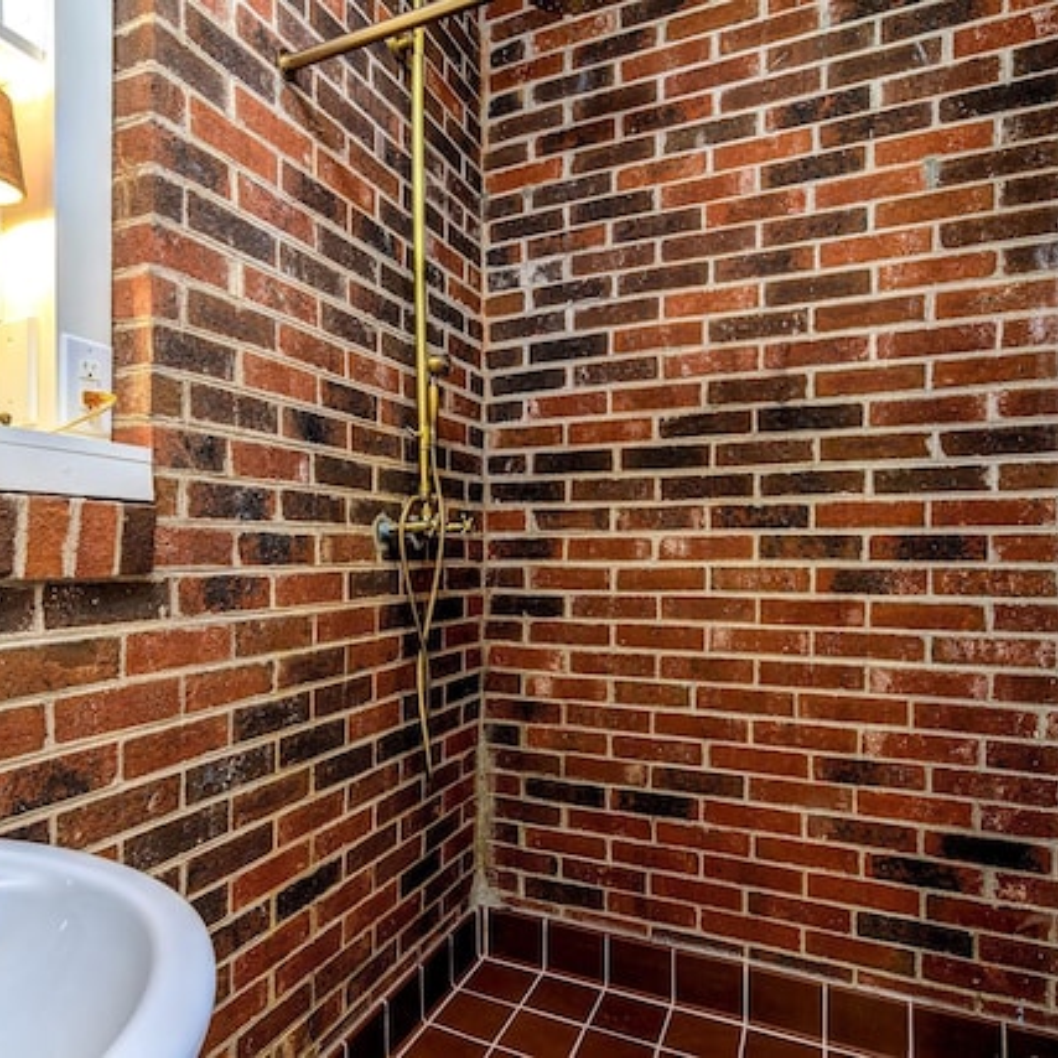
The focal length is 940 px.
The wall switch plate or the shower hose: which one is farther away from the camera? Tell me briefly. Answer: The shower hose is further away.
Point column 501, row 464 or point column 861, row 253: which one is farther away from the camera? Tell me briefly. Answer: Point column 501, row 464 is further away.
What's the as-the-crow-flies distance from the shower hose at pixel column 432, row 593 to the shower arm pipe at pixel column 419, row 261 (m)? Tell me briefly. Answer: About 0.59 m, straight-line.
